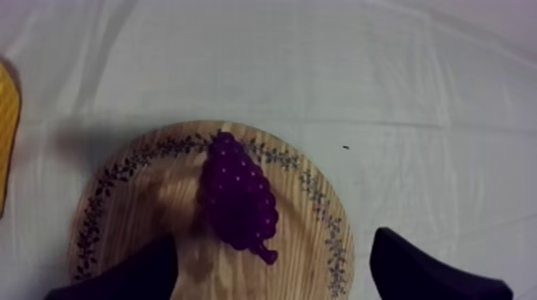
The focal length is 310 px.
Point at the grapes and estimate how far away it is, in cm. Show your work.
Location: (237, 195)
Endpoints: (208, 224), (268, 182)
Apparent size = √((268 − 208)² + (224 − 182)²) = 73 px
Real size ≈ 8.5 cm
Depth = focal length × real size / apparent size = 310 × 8.5 / 73 = 36.1 cm
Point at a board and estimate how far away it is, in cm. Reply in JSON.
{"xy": [119, 208], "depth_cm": 32.0}
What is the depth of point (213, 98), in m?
0.38
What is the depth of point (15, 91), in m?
0.29
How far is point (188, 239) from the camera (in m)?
0.35
